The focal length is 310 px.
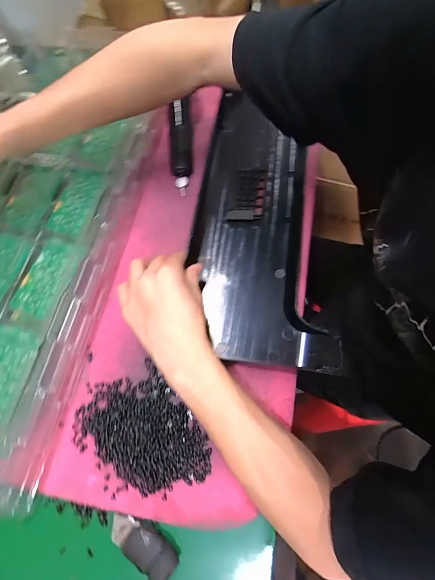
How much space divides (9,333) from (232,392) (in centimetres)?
25.5

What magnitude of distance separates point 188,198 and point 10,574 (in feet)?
1.511

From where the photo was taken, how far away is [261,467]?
28.0 cm

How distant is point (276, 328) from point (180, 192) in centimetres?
23.9

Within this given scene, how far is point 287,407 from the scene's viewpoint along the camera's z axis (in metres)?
0.343

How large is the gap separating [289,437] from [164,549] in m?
0.158

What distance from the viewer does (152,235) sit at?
432mm

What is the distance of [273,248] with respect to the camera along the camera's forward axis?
416 mm

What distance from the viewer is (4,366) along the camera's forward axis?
1.090ft

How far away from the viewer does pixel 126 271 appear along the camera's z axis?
42.7cm

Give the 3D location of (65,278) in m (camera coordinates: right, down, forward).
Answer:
(-0.180, -0.013, 0.370)

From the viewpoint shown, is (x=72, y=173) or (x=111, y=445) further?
(x=72, y=173)

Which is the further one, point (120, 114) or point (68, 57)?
point (68, 57)

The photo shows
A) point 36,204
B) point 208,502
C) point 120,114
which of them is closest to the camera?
point 208,502

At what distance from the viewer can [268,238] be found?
0.421 meters

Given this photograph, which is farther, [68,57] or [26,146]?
[68,57]

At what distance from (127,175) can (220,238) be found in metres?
0.151

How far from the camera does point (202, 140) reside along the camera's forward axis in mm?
485

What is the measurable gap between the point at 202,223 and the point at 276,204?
0.104 meters

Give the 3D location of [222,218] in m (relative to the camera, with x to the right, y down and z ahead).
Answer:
(0.007, -0.099, 0.433)

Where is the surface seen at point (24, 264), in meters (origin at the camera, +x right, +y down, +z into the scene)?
(-0.231, -0.030, 0.373)

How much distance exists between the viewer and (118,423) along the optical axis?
336 mm

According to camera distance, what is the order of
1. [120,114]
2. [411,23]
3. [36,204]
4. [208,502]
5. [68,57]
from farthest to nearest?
[68,57] → [36,204] → [120,114] → [208,502] → [411,23]
